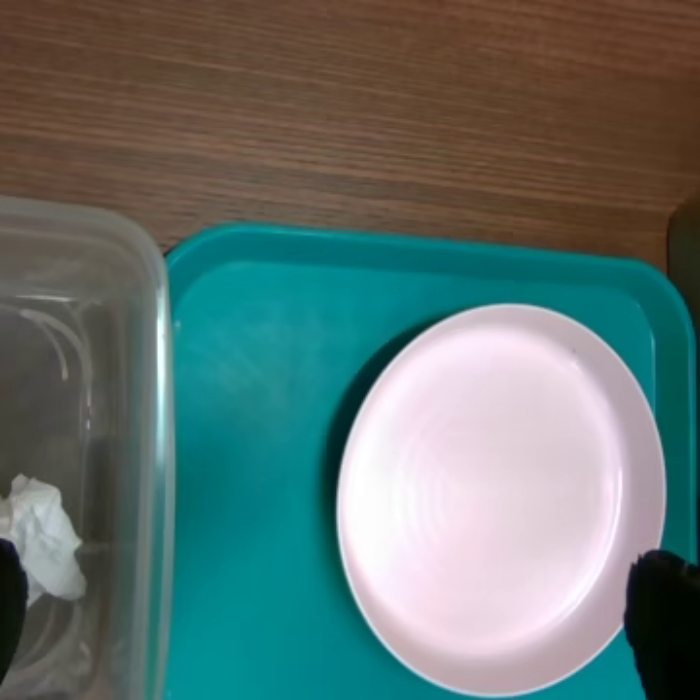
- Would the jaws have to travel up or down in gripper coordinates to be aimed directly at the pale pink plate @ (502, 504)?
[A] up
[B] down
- [B]
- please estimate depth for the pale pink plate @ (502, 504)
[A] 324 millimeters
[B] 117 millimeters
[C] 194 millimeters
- [A]
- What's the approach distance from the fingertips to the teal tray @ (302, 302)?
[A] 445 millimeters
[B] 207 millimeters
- [B]
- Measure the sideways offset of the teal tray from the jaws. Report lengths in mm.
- 12 millimeters left
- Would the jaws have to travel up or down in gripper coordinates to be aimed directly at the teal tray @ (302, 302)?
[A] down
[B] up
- [A]
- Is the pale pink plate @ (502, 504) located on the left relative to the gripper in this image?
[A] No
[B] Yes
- [A]
